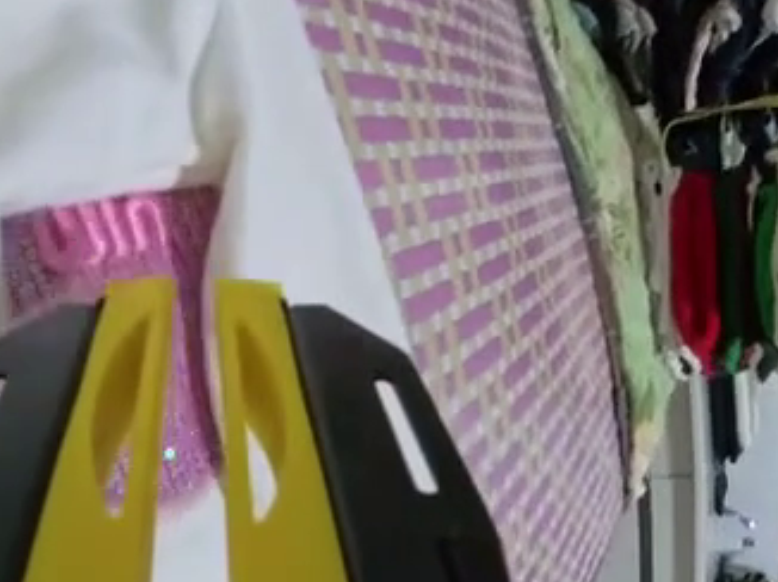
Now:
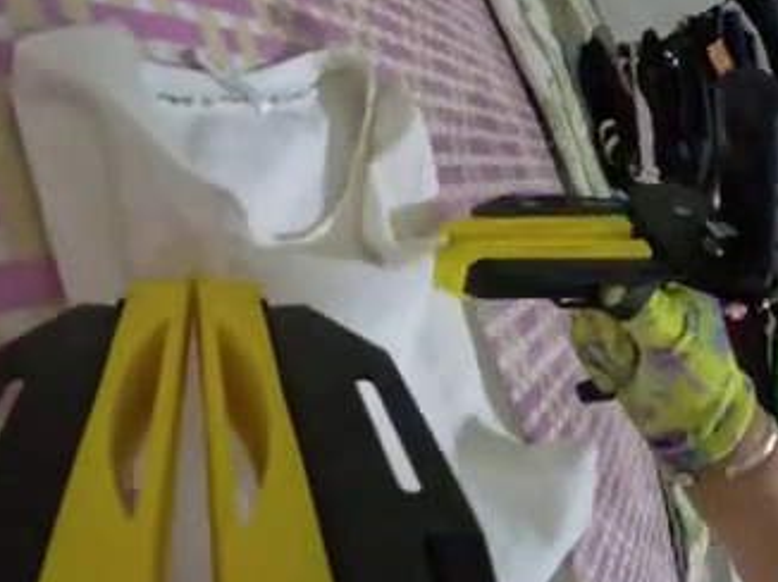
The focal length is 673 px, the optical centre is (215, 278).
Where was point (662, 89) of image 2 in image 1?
out of view
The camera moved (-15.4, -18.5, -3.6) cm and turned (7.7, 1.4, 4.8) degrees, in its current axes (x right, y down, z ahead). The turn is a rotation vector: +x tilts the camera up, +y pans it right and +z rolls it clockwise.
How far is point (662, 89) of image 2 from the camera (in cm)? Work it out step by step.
Match in image 1: out of view, so can't triangulate
Estimated depth ≈ 86.8 cm
